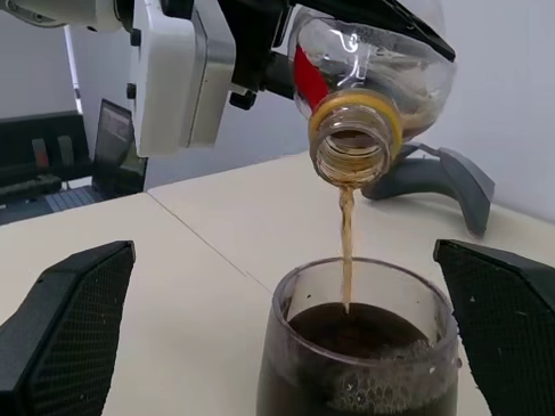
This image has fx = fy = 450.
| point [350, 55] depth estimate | 154 millimeters. |
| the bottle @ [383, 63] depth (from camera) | 155 millimeters. |
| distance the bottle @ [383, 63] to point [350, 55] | 11 millimeters. |
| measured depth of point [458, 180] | 539 millimeters. |
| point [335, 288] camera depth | 180 millimeters. |
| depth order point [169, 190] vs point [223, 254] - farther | Point [169, 190]. |
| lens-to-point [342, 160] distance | 144 millimeters. |
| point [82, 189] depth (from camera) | 982 millimeters. |
